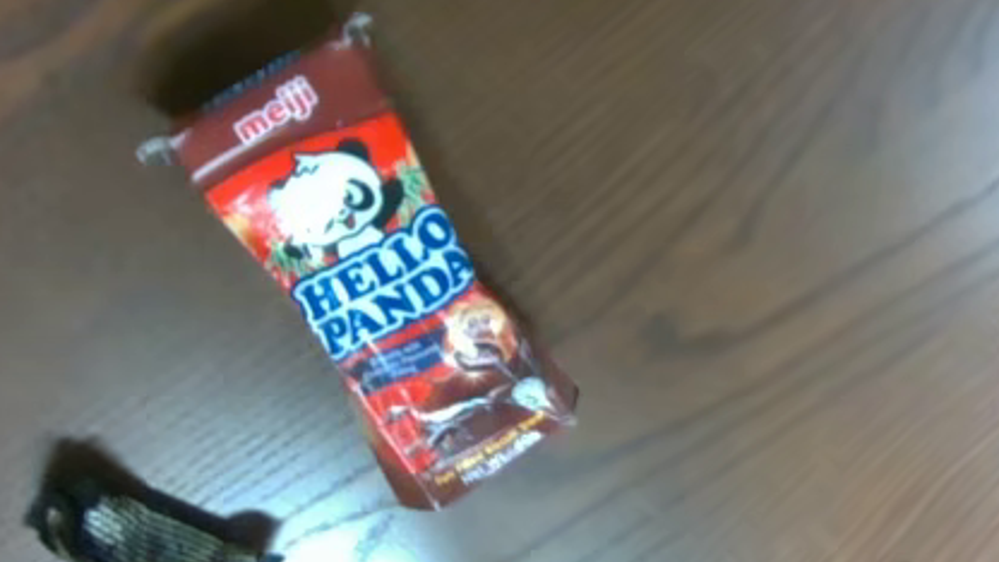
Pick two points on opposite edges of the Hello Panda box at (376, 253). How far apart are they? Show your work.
Real span ≈ 14.0 cm
Opposite edges: (260, 72), (509, 461)
Span in pixels = √((509 − 260)² + (461 − 72)²) = 462 px
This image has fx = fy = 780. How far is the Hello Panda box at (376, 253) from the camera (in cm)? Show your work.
Depth = focal length × real span ÷ span in pixels = 780 × 14.0 ÷ 462 = 23.6 cm
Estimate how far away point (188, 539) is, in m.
0.270
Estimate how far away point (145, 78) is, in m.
0.244
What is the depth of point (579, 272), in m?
0.306
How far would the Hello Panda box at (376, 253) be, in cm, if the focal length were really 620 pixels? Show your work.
Depth = focal length × real span ÷ span in pixels = 620 × 14.0 ÷ 462 = 18.8 cm
